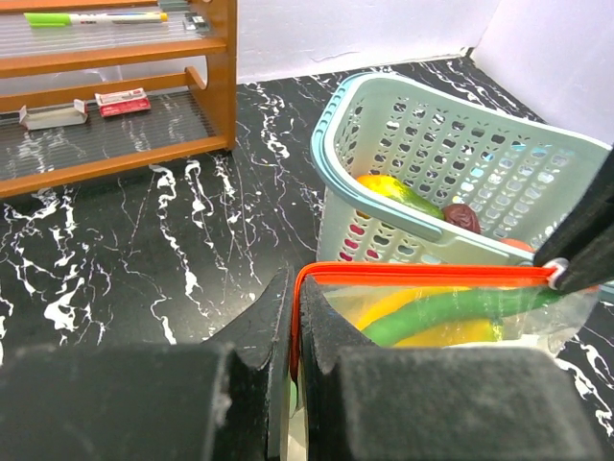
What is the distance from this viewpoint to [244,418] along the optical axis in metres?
0.047

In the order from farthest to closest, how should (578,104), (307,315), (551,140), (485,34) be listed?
1. (485,34)
2. (578,104)
3. (551,140)
4. (307,315)

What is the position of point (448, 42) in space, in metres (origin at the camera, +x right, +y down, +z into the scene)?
(0.332, -0.426, 0.834)

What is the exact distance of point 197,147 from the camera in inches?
19.82

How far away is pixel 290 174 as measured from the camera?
1.736 ft

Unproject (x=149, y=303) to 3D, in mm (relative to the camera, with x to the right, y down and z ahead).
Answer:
(-154, 71, 383)

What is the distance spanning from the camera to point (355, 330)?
89mm

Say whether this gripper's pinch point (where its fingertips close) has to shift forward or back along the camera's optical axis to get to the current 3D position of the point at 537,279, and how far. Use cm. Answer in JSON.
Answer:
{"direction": "forward", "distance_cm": 4.5}

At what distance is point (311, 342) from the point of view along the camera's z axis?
0.081 m

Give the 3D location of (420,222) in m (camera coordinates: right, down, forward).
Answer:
(0.088, -0.008, 0.273)

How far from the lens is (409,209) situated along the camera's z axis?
0.907 feet

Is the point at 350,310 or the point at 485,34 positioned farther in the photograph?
the point at 485,34

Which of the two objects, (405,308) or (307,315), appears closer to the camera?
(307,315)

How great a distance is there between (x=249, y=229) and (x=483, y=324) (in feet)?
1.013

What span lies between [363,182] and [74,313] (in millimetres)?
339

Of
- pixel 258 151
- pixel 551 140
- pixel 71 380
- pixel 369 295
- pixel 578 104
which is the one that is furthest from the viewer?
pixel 578 104

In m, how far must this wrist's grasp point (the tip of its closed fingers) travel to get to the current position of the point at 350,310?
0.037

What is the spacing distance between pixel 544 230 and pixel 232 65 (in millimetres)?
407

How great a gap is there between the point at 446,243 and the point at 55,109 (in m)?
0.541

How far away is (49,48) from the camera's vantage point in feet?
1.207

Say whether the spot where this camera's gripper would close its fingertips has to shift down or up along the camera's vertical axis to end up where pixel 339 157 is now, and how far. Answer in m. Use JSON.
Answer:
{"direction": "up", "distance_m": 0.099}

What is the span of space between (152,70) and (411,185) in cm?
43.1

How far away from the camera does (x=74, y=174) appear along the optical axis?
444mm

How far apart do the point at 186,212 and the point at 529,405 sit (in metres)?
0.461

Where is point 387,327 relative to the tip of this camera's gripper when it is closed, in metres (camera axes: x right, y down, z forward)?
(0.044, 0.027, 0.034)

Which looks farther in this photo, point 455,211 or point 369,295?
point 455,211

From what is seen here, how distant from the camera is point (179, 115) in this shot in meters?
0.572
